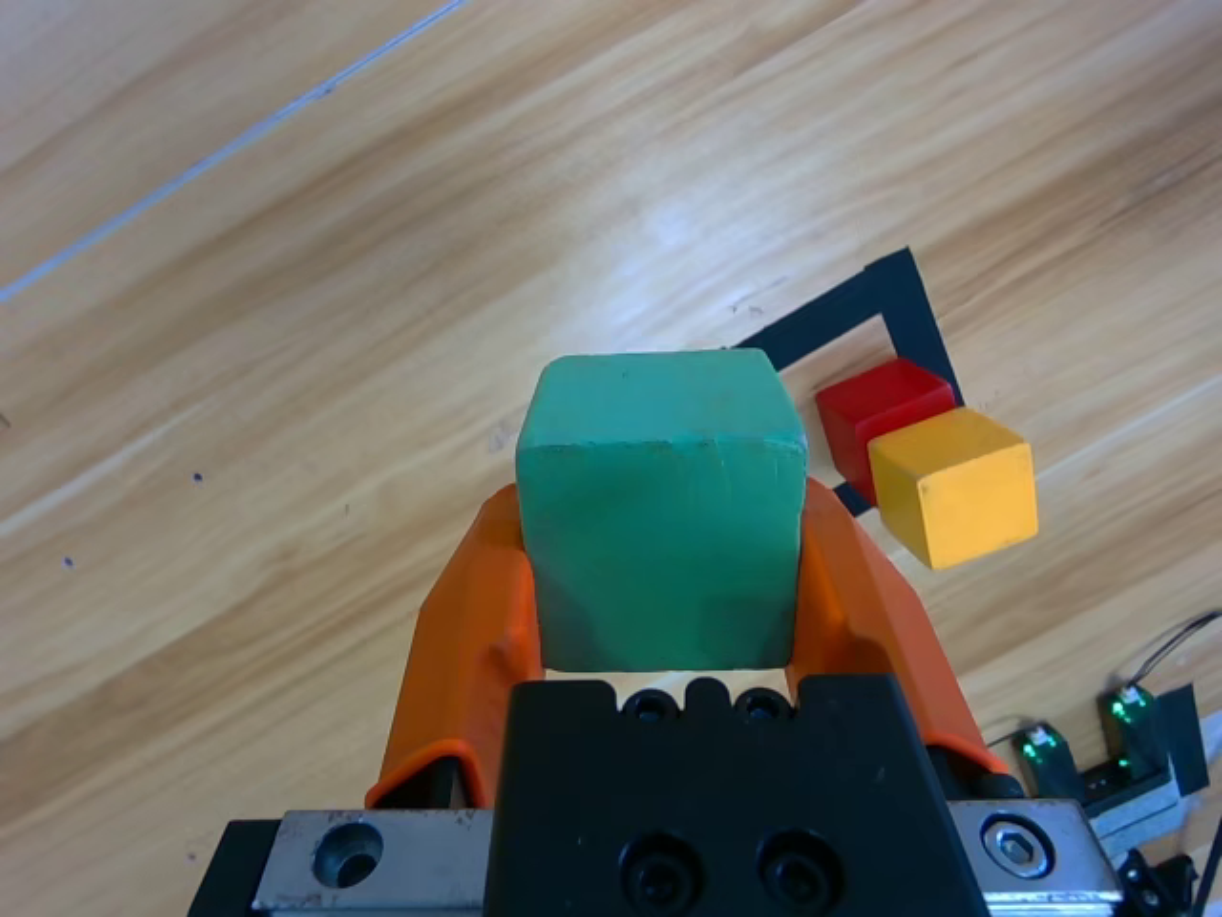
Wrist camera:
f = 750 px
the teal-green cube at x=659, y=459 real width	4 centimetres
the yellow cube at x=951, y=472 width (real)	6 centimetres
